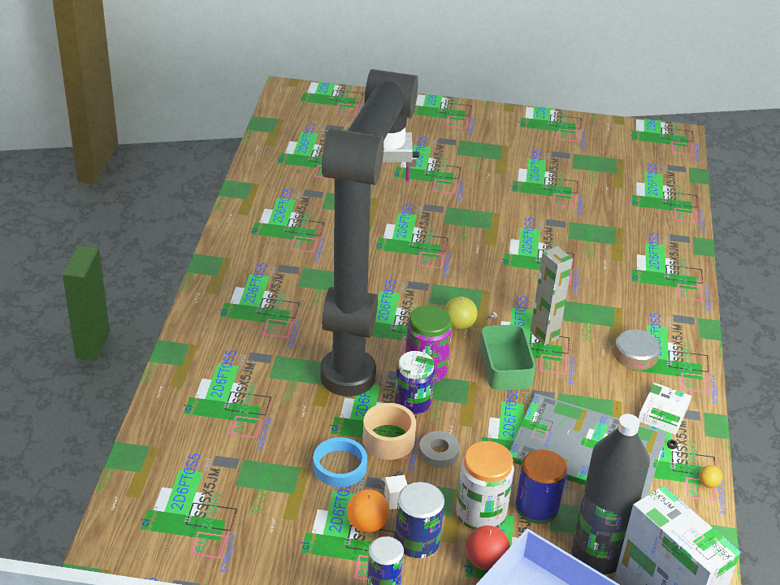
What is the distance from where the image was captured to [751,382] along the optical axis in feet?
11.90

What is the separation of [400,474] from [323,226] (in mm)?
723

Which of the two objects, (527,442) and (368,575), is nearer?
(368,575)

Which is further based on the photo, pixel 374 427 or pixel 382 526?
pixel 374 427

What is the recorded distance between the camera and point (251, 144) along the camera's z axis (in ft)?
9.75

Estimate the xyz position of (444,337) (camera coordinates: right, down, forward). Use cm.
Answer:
(9.8, 8.2, 232.4)

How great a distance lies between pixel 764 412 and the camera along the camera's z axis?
3.54 meters

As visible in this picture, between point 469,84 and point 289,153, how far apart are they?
1.65 meters

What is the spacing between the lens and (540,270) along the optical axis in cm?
241.1

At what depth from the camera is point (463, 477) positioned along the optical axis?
2.08 metres

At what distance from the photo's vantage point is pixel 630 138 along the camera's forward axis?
3.06 meters

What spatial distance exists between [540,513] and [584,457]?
17.4cm

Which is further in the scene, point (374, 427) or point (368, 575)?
point (374, 427)

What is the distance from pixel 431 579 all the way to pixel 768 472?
160.9 cm

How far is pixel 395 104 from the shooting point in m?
2.25

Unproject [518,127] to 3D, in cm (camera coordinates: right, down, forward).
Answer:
(30.9, -39.4, 307.4)

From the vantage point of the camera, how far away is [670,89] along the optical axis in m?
4.62
